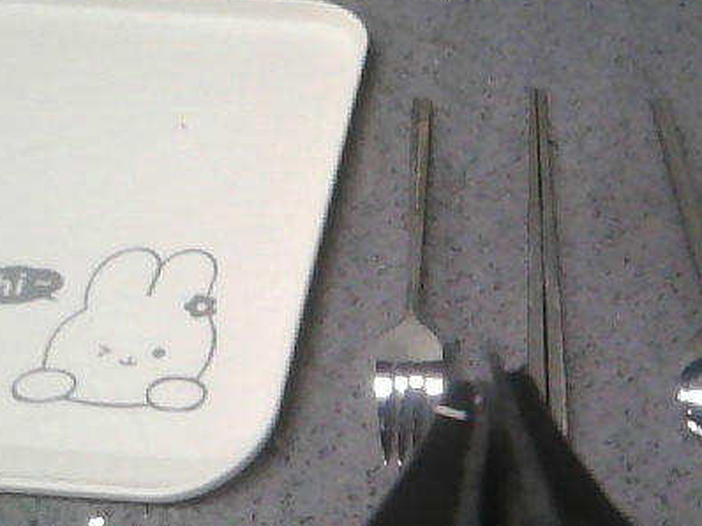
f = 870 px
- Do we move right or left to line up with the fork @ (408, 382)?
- Aligning the TCP with the fork @ (408, 382) requires a shift to the left.
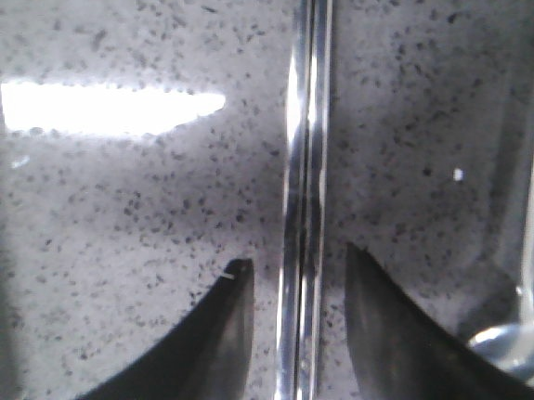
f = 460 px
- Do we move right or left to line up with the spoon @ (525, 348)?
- Aligning the TCP with the spoon @ (525, 348) requires a shift to the right.
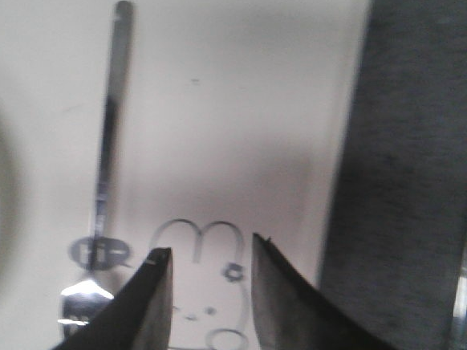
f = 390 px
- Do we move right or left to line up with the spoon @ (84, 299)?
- Aligning the TCP with the spoon @ (84, 299) requires a shift to the left.
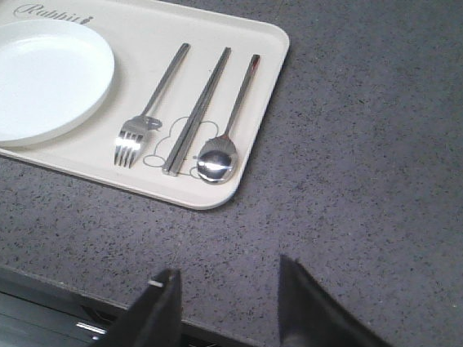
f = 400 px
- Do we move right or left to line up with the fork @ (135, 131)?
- Aligning the TCP with the fork @ (135, 131) requires a shift to the left.
